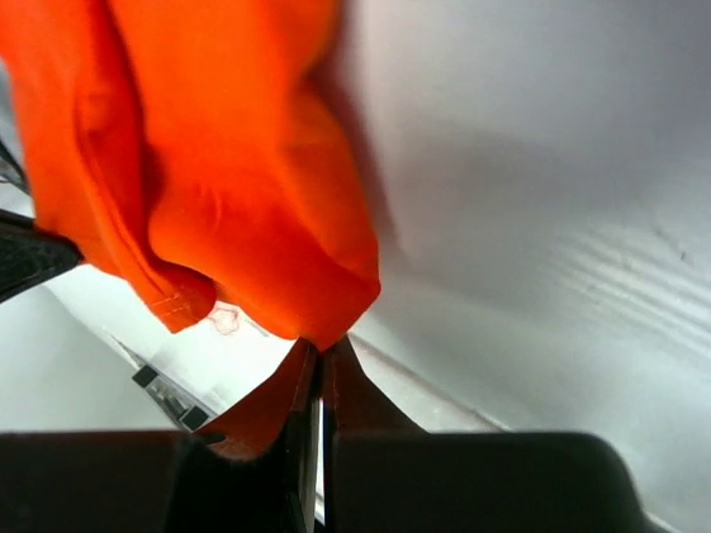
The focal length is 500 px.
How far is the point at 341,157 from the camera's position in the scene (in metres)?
0.124

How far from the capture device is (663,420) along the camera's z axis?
0.126 meters

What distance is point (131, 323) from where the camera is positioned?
0.598 meters

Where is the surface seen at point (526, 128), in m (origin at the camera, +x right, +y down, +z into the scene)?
(0.032, -0.026, 0.095)

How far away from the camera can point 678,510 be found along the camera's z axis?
0.150 metres

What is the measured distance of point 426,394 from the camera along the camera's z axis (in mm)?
201

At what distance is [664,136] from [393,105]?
5.3 centimetres

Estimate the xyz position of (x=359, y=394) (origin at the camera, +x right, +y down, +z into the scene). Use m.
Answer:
(0.001, 0.024, 0.093)

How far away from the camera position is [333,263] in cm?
13.7

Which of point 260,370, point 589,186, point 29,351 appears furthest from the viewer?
point 29,351

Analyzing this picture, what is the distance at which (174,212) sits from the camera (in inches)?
6.43

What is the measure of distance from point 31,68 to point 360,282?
14.7 cm

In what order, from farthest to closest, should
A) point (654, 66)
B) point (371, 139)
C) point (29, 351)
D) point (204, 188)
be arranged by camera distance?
point (29, 351)
point (204, 188)
point (371, 139)
point (654, 66)

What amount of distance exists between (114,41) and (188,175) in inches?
1.72

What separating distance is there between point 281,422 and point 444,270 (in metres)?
0.075

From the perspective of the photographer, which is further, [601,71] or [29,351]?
[29,351]

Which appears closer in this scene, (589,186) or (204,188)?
(589,186)

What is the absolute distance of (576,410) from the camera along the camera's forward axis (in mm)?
147

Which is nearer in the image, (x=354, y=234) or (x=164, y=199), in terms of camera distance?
(x=354, y=234)

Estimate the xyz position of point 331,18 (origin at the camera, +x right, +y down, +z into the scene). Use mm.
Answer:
(-5, -51, 102)

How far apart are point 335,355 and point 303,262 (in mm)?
31

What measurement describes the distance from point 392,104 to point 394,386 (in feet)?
0.457

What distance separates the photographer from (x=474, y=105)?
9.8 centimetres
